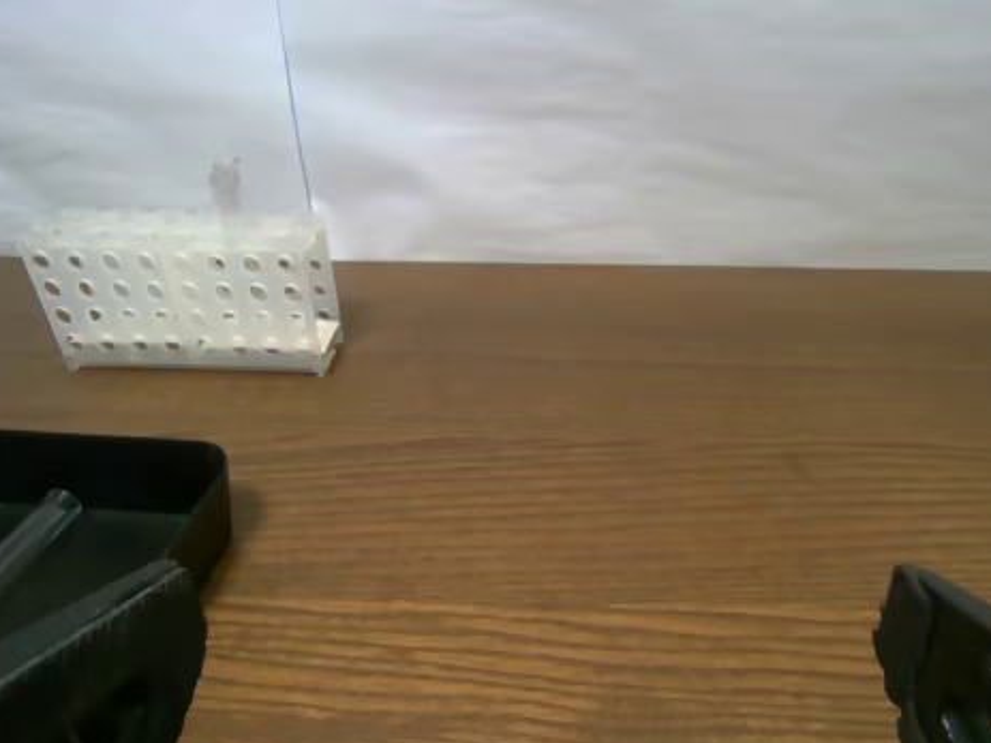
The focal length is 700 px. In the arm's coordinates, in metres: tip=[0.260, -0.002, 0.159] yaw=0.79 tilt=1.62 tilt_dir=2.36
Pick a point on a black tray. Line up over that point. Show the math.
Black tray: at (148, 482)
Spot straight below the gripper: below the image
Gap right in the image ≈ -0.204 m
Gap up in the image ≈ 0.185 m
Image right, in the arm's axes = (cos(yaw), sin(yaw)) = (cos(0.79), sin(0.79)) = (0.704, 0.710)
Image up, in the arm's axes = (-sin(yaw), cos(yaw)) = (-0.710, 0.704)
Move = gap right × image right + gap up × image up = -0.204 × (0.704, 0.710) + 0.185 × (-0.710, 0.704) = (-0.275, -0.015) m
Target = tip + move = (0.260, -0.002) + (-0.275, -0.015) = (-0.015, -0.017) m
Length of the move = √((-0.275)² + (-0.015)²) = 0.275 m
Lined up to begin with (within 0.02 m)? 0.275 ≥ 0.02, so no
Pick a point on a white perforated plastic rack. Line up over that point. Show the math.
White perforated plastic rack: at (172, 287)
Spot straight below the gripper: below the image
Gap right in the image ≈ -0.256 m
Gap up in the image ≈ 0.329 m
Image right, in the arm's axes = (cos(yaw), sin(yaw)) = (cos(0.79), sin(0.79)) = (0.704, 0.710)
Image up, in the arm's axes = (-sin(yaw), cos(yaw)) = (-0.710, 0.704)
Move = gap right × image right + gap up × image up = -0.256 × (0.704, 0.710) + 0.329 × (-0.710, 0.704) = (-0.414, 0.050) m
Target = tip + move = (0.260, -0.002) + (-0.414, 0.050) = (-0.154, 0.048) m
Length of the move = √((-0.414)² + 0.050²) = 0.417 m
Lined up to begin with (within 0.02 m)? 0.417 ≥ 0.02, so no
